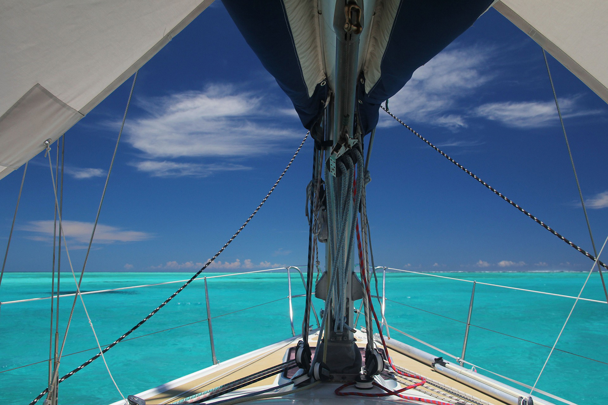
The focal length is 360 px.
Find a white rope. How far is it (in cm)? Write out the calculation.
Location: (77, 289)
Edge pixels: (48, 147), (124, 402)
Size in the image = √((124 − 48)² + (402 − 147)²) = 266 px
True size ≈ 141.6 cm
Distance = focal length × true size ÷ size in the image = 360 × 141.6 ÷ 266 = 191.6 cm
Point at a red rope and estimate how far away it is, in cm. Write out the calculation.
Location: (384, 344)
Edge pixels: (353, 182), (400, 397)
Size in the image = √((400 − 353)² + (397 − 182)²) = 220 px
True size ≈ 128.6 cm
Distance = focal length × true size ÷ size in the image = 360 × 128.6 ÷ 220 = 210.4 cm
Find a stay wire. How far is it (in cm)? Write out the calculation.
Location: (53, 270)
Edge pixels: (50, 386), (57, 141)
Size in the image = √((57 − 50)² + (386 − 141)²) = 245 px
True size ≈ 124.6 cm
Distance = focal length × true size ÷ size in the image = 360 × 124.6 ÷ 245 = 183.1 cm
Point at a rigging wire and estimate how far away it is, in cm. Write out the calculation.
Location: (153, 333)
Edge pixels: (0, 372), (284, 297)
Size in the image = √((284 − 0)² + (372 − 297)²) = 294 px
True size ≈ 210.6 cm
Distance = focal length × true size ÷ size in the image = 360 × 210.6 ÷ 294 = 257.9 cm
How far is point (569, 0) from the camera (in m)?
1.721
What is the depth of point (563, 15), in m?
1.781
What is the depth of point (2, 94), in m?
1.531
